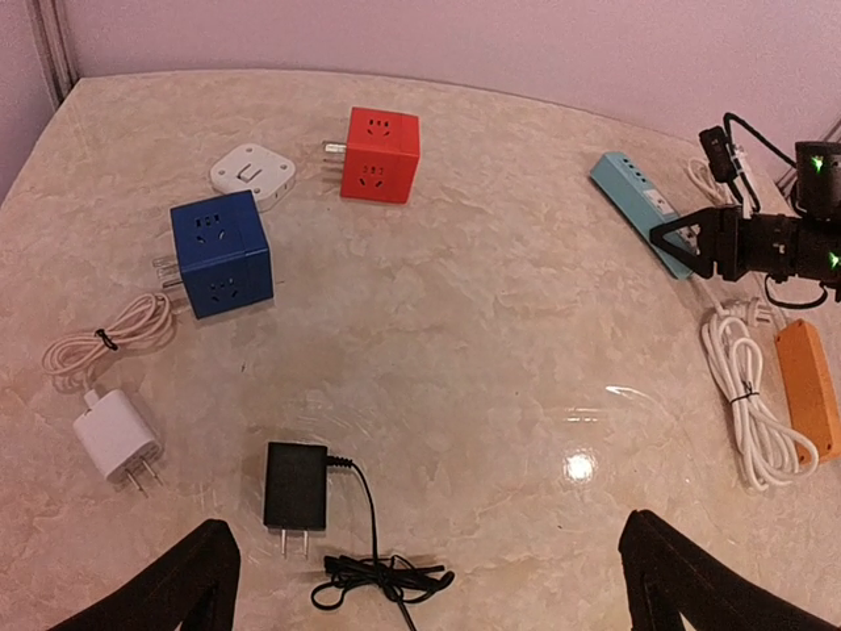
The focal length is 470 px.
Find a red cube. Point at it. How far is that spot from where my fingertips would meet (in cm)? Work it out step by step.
Where the fingertips would meet: at (427, 546), depth ≈ 9.4 cm
Red cube: at (381, 154), depth ≈ 34.6 cm
Ahead = object depth − fingertip depth = 34.6 − 9.4 = 25.2 cm
Right of the fingertips ≈ -3.3 cm
Down from the fingertips ≈ -17.7 cm
Total distance = √(ahead² + right² + down²) = √(25.2² + (-3.3)² + (-17.7)²) = 31.0 cm
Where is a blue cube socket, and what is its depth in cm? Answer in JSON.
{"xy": [220, 254], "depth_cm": 26.4}
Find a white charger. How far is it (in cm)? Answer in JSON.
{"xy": [116, 441], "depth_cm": 22.2}
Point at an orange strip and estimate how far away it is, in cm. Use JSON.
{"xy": [808, 381], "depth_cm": 36.8}
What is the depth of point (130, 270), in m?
0.307
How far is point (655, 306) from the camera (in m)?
0.408
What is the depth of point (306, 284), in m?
0.336
